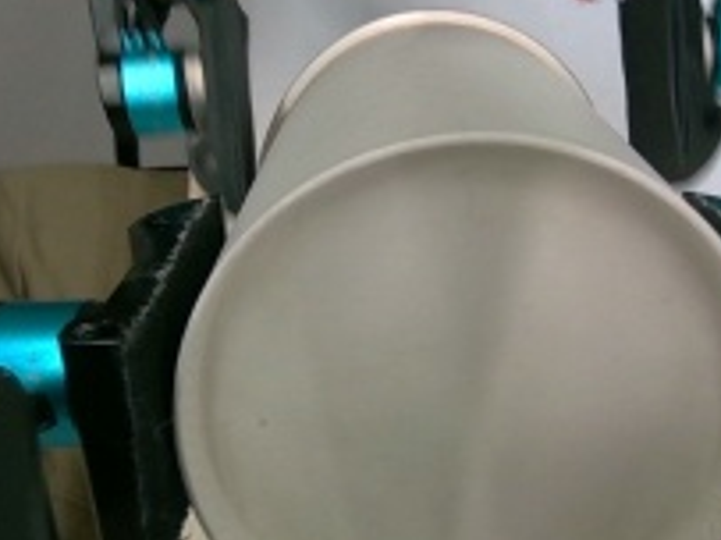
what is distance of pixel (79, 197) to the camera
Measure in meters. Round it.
Roughly 0.39 m.
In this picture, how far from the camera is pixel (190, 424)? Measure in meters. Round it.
Roughly 0.08 m.
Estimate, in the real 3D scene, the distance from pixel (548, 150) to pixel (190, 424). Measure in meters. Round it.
Roughly 0.04 m.
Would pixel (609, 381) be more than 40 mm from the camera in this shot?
Yes.
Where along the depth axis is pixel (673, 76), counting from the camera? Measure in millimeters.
Roughly 133 mm.
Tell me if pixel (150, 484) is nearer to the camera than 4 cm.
No.
